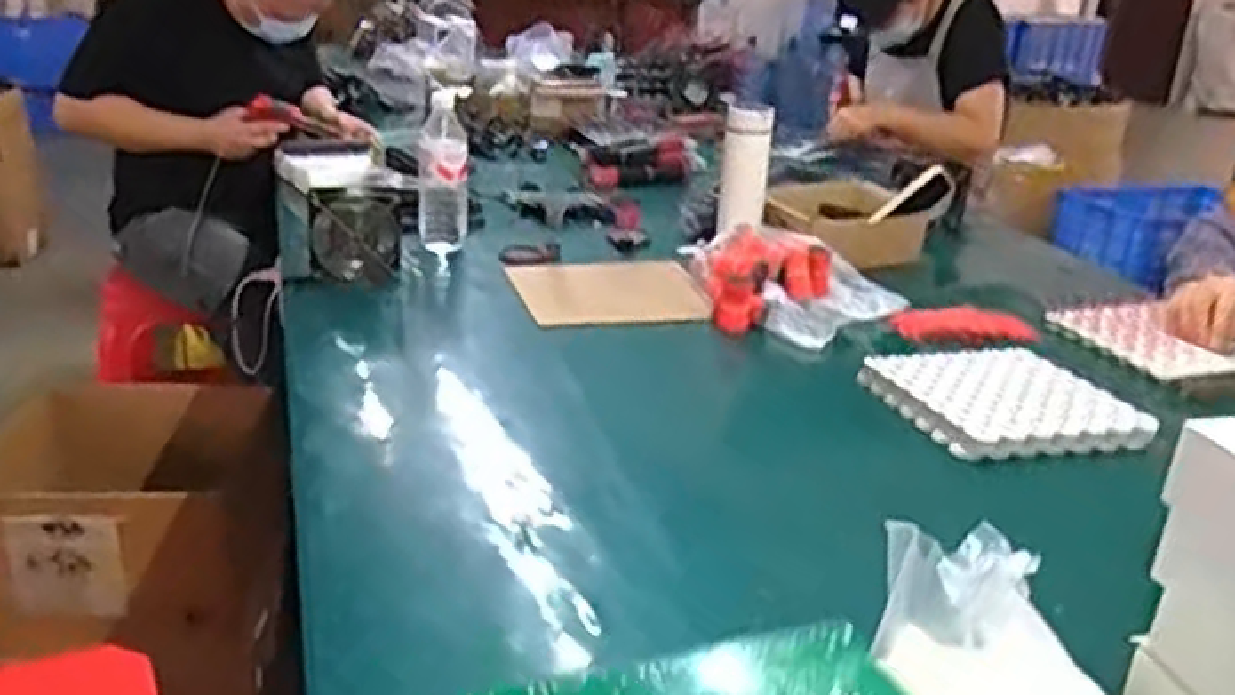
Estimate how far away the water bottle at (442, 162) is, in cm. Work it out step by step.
Edge pixels: (442, 87), (442, 254)
Physical span ≈ 24.2 cm
Span in the image = 254 − 87 = 167 px
Focal length ≈ 1100 px
Distance = focal length × physical span / span in the image = 1100 × 24.2 / 167 = 159.4 cm
